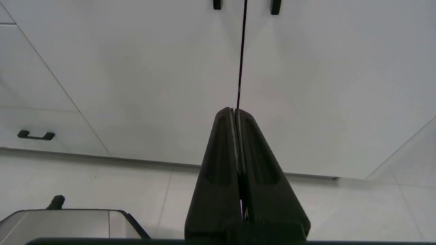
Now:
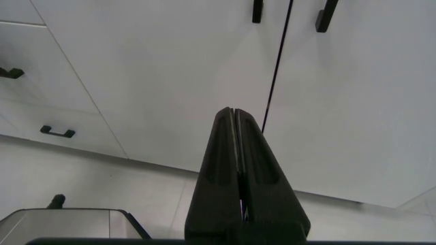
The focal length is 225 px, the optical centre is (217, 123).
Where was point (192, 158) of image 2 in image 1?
[174, 150]
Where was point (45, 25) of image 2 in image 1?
[15, 24]
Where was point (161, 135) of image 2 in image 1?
[141, 128]
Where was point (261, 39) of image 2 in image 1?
[224, 26]
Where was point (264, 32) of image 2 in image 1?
[226, 19]
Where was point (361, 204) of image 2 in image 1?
[337, 180]
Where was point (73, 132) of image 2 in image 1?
[53, 134]
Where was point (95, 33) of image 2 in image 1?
[67, 30]
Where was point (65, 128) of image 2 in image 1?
[44, 130]
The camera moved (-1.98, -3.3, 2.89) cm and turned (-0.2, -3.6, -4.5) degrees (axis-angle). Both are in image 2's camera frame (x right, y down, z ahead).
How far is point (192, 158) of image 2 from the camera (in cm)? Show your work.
Match in image 1: (174, 150)
Lens distortion: small
Without the rotation = (174, 150) rotated by (0.2, 3.6, 4.5) degrees = (187, 146)
Parallax in y = 146 - 158 = -12 px
Pixels from centre = 146 - 123 = 23 px
Depth = (focal length * move down - pixels from centre * move ahead) / parallax = (225 * (-3.3) - 23 * 2.89) / (-12) = (-742.5 - 66.47) / (-12) = -808.97 / (-12) = 67.4 cm
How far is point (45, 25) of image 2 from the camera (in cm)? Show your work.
Match in image 1: (15, 24)
Lens distortion: small
Without the rotation = (15, 24) rotated by (0.2, 3.6, 4.5) degrees = (47, 14)
Parallax in y = 14 - 25 = -11 px
Pixels from centre = 14 - 123 = -109 px
Depth = (focal length * move down - pixels from centre * move ahead) / parallax = (225 * (-3.3) - (-109) * 2.89) / (-11) = (-742.5 - (-315.01)) / (-11) = -427.49 / (-11) = 38.9 cm
